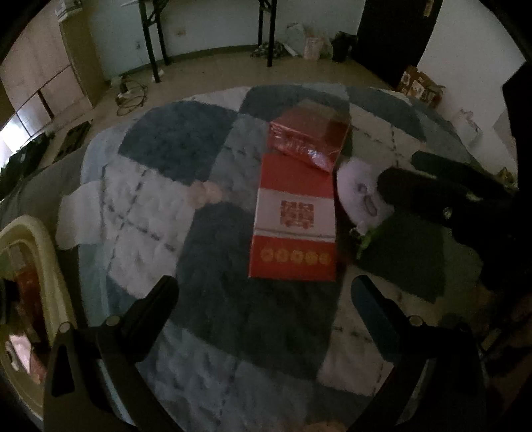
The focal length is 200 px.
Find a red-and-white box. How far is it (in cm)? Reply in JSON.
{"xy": [294, 230], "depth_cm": 13.3}
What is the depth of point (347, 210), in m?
0.139
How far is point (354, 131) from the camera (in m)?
0.214
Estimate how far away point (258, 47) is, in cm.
133.2
